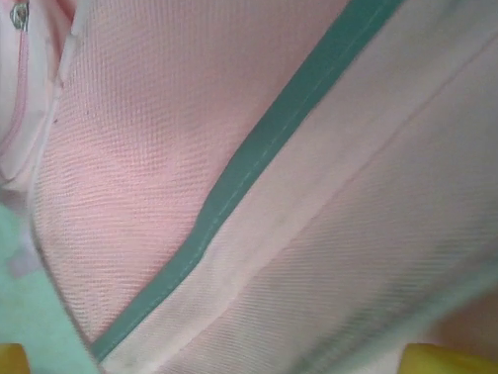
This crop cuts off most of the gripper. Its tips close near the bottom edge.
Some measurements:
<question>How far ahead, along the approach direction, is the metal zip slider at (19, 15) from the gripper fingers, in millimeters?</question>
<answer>142 mm</answer>
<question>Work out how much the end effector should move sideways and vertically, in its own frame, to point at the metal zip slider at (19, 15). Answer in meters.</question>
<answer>left: 0.093 m, then up: 0.079 m</answer>
